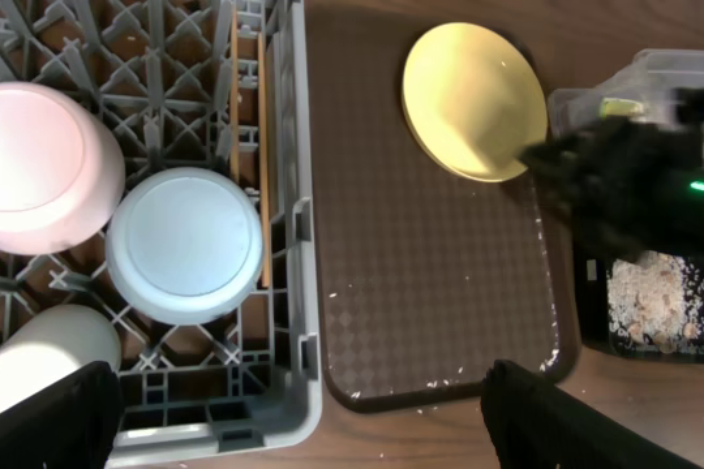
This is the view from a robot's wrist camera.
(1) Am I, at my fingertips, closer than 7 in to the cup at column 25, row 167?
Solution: No
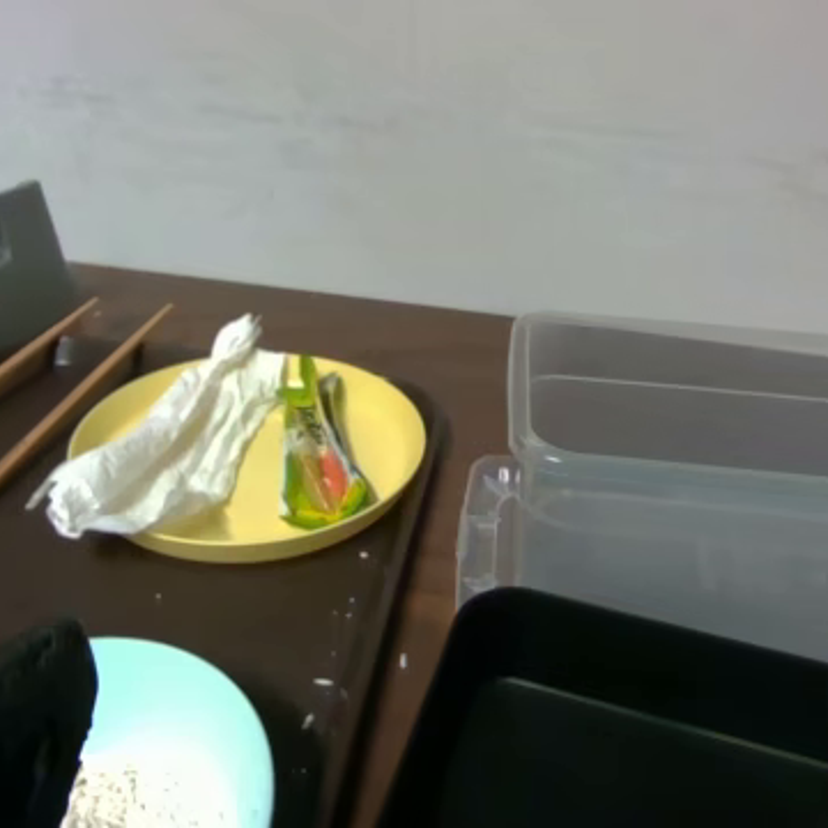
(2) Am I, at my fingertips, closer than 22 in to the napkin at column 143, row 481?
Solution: Yes
